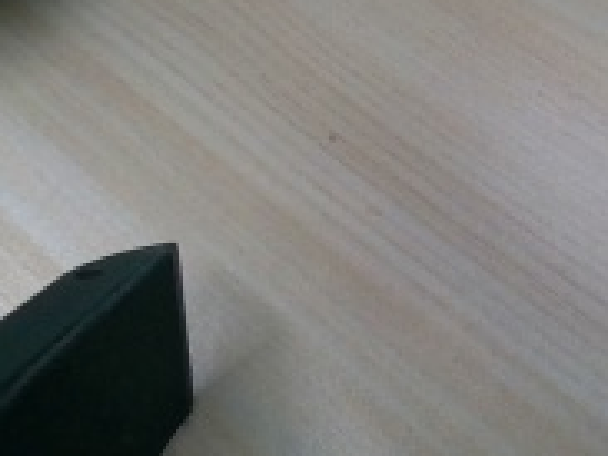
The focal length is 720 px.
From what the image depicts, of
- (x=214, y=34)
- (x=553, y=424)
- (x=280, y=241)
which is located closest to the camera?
(x=553, y=424)

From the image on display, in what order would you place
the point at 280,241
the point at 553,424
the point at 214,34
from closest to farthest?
the point at 553,424
the point at 280,241
the point at 214,34

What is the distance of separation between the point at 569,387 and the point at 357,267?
0.120 feet

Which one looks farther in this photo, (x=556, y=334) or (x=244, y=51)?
(x=244, y=51)

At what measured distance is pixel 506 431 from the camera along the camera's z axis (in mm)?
97

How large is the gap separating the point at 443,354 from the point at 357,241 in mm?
23

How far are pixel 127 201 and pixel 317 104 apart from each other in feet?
0.11

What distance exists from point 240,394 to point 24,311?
4.0 centimetres

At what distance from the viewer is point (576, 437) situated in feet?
0.31

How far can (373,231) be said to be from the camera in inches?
4.49

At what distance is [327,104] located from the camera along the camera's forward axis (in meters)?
0.13

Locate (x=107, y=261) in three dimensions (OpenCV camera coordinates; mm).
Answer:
(-20, 4, 85)

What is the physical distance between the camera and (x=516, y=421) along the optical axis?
9.7cm

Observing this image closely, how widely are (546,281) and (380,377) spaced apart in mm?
28

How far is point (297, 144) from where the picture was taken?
124 mm

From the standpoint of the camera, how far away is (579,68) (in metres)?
0.12

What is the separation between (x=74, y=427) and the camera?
70mm

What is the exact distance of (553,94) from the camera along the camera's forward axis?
11.8 cm

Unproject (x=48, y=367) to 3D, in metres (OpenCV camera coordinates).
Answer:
(-0.021, 0.012, 0.067)

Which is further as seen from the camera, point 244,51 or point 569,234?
point 244,51

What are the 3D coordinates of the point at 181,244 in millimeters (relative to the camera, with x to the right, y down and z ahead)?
(-18, 3, 121)

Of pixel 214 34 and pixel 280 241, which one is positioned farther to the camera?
pixel 214 34

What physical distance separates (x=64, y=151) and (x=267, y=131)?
0.04m
